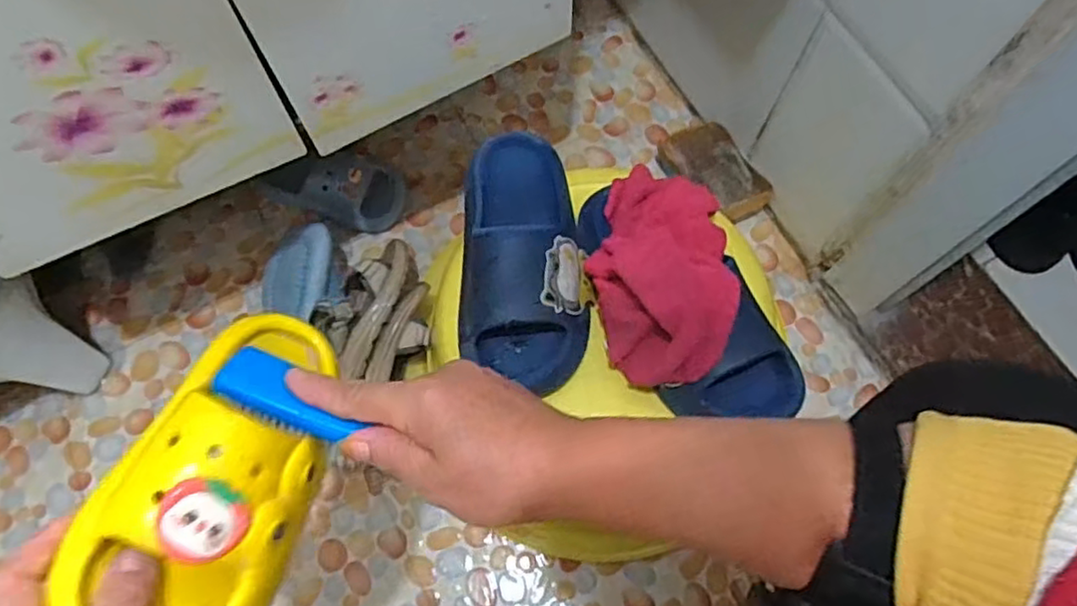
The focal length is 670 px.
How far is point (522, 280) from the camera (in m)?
0.596
